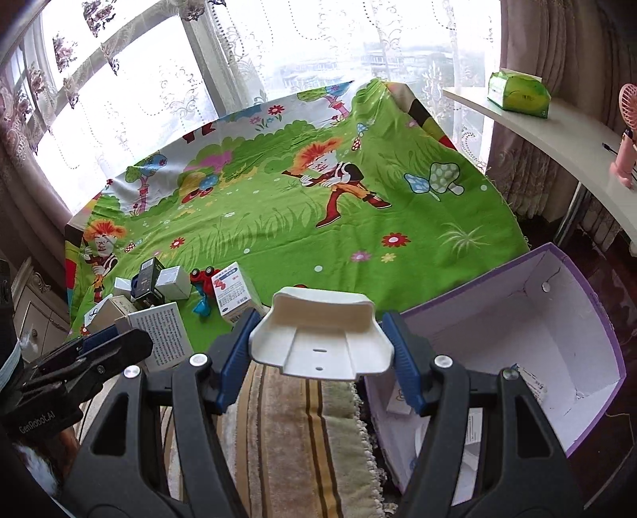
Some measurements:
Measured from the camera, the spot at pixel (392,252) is 0.296 metres away.
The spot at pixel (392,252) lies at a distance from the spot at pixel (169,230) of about 0.474 metres.
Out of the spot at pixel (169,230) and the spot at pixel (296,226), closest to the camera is the spot at pixel (296,226).
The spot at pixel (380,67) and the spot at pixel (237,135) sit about 0.445 metres from each other.
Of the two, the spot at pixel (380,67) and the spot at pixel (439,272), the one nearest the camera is the spot at pixel (439,272).
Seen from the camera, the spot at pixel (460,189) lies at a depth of 0.321 metres.
